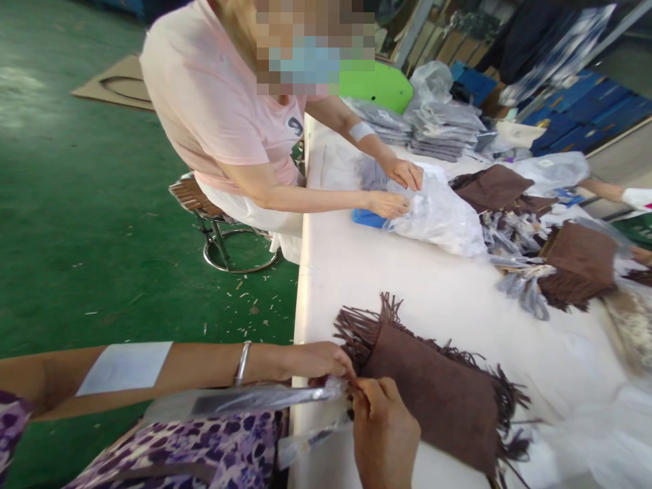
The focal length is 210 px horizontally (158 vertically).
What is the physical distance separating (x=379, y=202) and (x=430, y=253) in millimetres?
283

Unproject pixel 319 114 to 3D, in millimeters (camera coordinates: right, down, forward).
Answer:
(-15, -458, 579)

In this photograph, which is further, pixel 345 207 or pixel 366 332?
pixel 345 207

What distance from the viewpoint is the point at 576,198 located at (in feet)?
3.661

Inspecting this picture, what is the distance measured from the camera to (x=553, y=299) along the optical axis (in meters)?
0.589

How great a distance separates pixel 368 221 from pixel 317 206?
0.198m

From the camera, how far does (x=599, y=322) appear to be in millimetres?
581

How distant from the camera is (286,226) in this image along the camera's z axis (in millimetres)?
783

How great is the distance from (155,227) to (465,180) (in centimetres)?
160.4

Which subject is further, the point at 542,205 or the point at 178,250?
the point at 178,250

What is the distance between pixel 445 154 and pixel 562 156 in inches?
23.08

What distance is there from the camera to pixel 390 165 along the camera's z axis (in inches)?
19.94

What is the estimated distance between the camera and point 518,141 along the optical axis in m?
1.178

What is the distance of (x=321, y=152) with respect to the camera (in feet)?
2.645

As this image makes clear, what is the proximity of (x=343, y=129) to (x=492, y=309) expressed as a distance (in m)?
0.764

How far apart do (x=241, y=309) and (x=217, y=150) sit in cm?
99.1

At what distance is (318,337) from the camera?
0.388 meters

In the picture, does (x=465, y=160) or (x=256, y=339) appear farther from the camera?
(x=465, y=160)

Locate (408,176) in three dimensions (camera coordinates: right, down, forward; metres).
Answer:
(0.199, -0.218, 0.492)

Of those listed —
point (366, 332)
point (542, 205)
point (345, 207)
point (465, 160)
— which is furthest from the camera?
point (465, 160)

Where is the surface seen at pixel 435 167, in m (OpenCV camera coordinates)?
(0.482, -0.450, 0.885)

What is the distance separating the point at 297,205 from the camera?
0.452 m

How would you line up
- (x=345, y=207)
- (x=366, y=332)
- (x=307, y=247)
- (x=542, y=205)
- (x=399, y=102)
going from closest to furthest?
(x=366, y=332) < (x=345, y=207) < (x=307, y=247) < (x=542, y=205) < (x=399, y=102)
